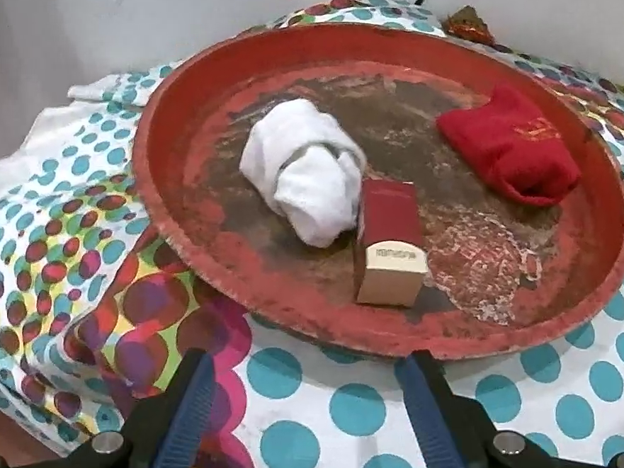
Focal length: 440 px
Of the round red tray and the maroon box, the one with the larger depth is the round red tray.
The physical width of the maroon box comes out to 0.032 metres.
